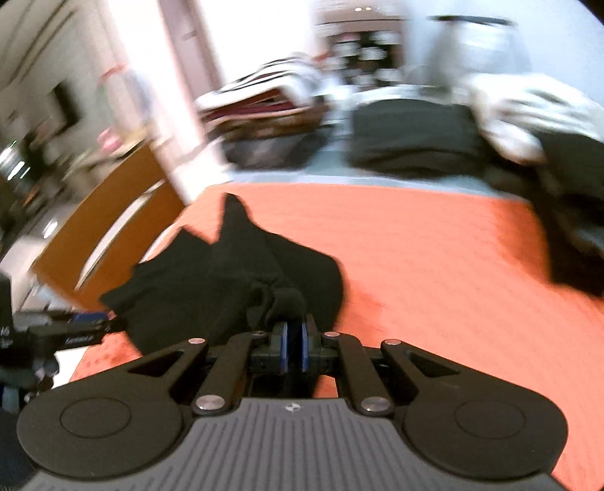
Depth-wise, how much farther is the point at (315, 193) than the point at (268, 446)?
A. 436 mm
B. 825 mm
C. 1561 mm
D. 231 mm
=> A
Nearer to camera: the point at (172, 157), or the point at (123, 357)?
A. the point at (123, 357)
B. the point at (172, 157)
=> A
does the point at (370, 81) exceed 400 mm in distance from the camera
A. Yes
B. No
=> A
State how much farther from the camera the point at (83, 180) is than the point at (77, 255).
A. 6919 mm
B. 2476 mm
C. 1481 mm
D. 4139 mm
=> B
